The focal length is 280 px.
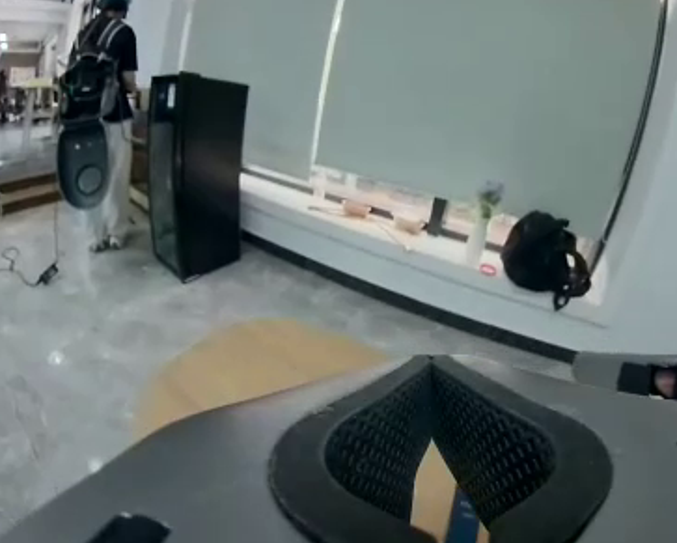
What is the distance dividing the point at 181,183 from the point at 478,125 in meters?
1.46

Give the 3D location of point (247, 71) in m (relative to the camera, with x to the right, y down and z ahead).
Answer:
(-0.735, -1.363, 1.749)

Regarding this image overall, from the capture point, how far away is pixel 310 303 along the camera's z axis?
5.068 ft

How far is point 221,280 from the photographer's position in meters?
1.63

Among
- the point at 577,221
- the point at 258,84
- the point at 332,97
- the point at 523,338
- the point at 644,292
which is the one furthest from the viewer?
the point at 258,84

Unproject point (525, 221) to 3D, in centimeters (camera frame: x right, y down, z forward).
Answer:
(84.6, -21.2, 108.7)

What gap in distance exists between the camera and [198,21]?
187.3 centimetres

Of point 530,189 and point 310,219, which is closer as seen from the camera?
point 530,189

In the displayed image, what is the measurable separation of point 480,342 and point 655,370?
1351 millimetres

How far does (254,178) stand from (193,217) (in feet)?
2.56

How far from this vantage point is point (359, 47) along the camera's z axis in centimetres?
126.1

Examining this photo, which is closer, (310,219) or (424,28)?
(424,28)

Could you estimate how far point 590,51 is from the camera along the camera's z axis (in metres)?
0.66

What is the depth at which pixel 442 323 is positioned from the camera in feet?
4.71

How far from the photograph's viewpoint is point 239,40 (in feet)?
5.54

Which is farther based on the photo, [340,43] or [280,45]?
[280,45]

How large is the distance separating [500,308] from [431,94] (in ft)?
3.71

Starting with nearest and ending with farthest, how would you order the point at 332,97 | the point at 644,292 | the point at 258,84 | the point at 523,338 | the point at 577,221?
the point at 644,292 < the point at 577,221 < the point at 523,338 < the point at 332,97 < the point at 258,84

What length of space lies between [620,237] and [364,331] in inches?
51.14

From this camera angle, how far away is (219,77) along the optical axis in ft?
6.31

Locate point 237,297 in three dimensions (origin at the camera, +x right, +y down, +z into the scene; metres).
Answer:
(-0.523, 0.141, 1.524)

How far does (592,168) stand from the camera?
87.8 cm

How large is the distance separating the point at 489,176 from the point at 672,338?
126.1 cm
